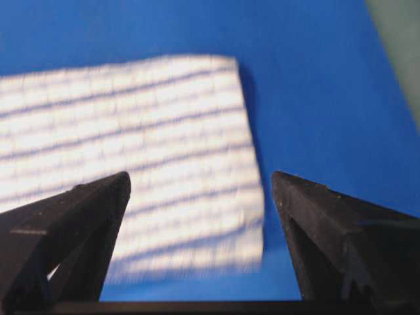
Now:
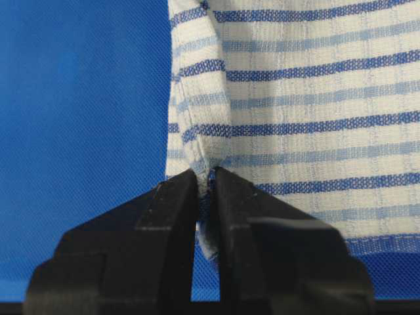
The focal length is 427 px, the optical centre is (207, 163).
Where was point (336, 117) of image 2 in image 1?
out of view
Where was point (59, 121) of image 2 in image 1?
out of view
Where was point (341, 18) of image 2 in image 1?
out of view
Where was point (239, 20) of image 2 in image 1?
out of view
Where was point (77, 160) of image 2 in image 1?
out of view
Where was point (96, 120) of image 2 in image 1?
out of view
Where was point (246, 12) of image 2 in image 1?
out of view
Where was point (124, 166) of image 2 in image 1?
out of view
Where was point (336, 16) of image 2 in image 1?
out of view
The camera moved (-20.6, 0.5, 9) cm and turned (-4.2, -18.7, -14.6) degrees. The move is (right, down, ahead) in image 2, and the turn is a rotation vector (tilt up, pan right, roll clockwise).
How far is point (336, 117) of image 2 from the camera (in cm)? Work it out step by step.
Match in image 1: out of view, so can't triangulate
Depth by eye ~ 19.5 cm
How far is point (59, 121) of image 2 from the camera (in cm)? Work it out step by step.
Match in image 1: out of view, so can't triangulate
Depth by eye ~ 22.4 cm
